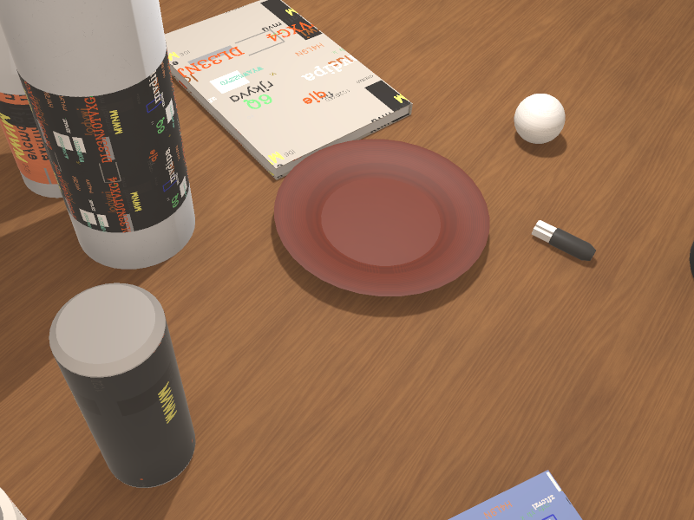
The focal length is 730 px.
**Tell me how far into the scene the spot at pixel (481, 245) sits, measured from the camera. No need to be exact.**
54 centimeters

**For this image, determine the depth of the plug @ (564, 241). No need to be exact.**
55 centimeters

**What's the distance to the ball @ (540, 118) from the camera position? No need to be exact.**
61 centimeters

**How far is the plate @ (382, 217) located from the spot at pixel (255, 315)? No need to be exact.**
13 centimeters

**Find the depth of the spot at pixel (48, 275). No need to be exact.**
52 centimeters

**Need the farther of the can @ (126, 381) and the plate @ (382, 217) from the camera.**
the plate

